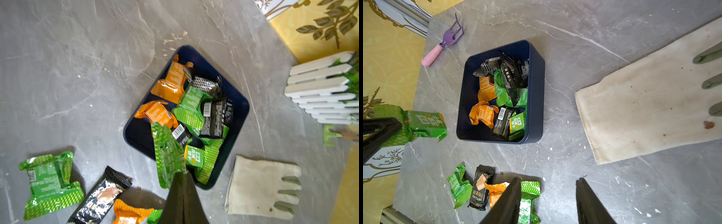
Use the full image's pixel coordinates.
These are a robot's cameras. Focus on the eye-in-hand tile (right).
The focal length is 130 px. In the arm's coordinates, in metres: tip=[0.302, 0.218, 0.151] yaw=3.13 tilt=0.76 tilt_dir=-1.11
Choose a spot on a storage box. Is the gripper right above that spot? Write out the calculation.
Storage box: pixel (535, 93)
Going straight down, the gripper lands at: (579, 158)
Error right in the picture: about -0.071 m
Error up in the picture: about 0.113 m
Picture right, in the arm's axes = (cos(yaw), sin(yaw)) = (cos(3.13), sin(3.13)) = (-1.000, 0.012)
Picture up, in the arm's axes = (-sin(yaw), cos(yaw)) = (-0.012, -1.000)
Move = error right * picture right + error up * picture up = -0.071 * (-1.000, 0.012) + 0.113 * (-0.012, -1.000) = (0.070, -0.114) m
Target = tip + move = (0.302, 0.218) + (0.070, -0.114) = (0.372, 0.104) m
Distance to move = sqrt(0.070^2 + (-0.114)^2) = 0.134 m
Lined up (within 0.02 m)? 0.134 >= 0.02, so no
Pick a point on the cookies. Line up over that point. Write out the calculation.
Cookies: pixel (503, 97)
Going straight down, the gripper lands at: (579, 158)
Error right in the picture: about -0.159 m
Error up in the picture: about 0.119 m
Picture right, in the arm's axes = (cos(yaw), sin(yaw)) = (cos(3.13), sin(3.13)) = (-1.000, 0.012)
Picture up, in the arm's axes = (-sin(yaw), cos(yaw)) = (-0.012, -1.000)
Move = error right * picture right + error up * picture up = -0.159 * (-1.000, 0.012) + 0.119 * (-0.012, -1.000) = (0.158, -0.121) m
Target = tip + move = (0.302, 0.218) + (0.158, -0.121) = (0.460, 0.097) m
Distance to move = sqrt(0.158^2 + (-0.121)^2) = 0.199 m
Already lined up (within 0.02 m)? 0.199 >= 0.02, so no
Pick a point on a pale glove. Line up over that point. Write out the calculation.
Pale glove: pixel (644, 101)
Going straight down, the gripper lands at: (579, 158)
Error right in the picture: about 0.105 m
Error up in the picture: about 0.087 m
Picture right, in the arm's axes = (cos(yaw), sin(yaw)) = (cos(3.13), sin(3.13)) = (-1.000, 0.012)
Picture up, in the arm's axes = (-sin(yaw), cos(yaw)) = (-0.012, -1.000)
Move = error right * picture right + error up * picture up = 0.105 * (-1.000, 0.012) + 0.087 * (-0.012, -1.000) = (-0.106, -0.086) m
Target = tip + move = (0.302, 0.218) + (-0.106, -0.086) = (0.196, 0.132) m
Distance to move = sqrt((-0.106)^2 + (-0.086)^2) = 0.136 m
Already lined up (within 0.02 m)? 0.136 >= 0.02, so no
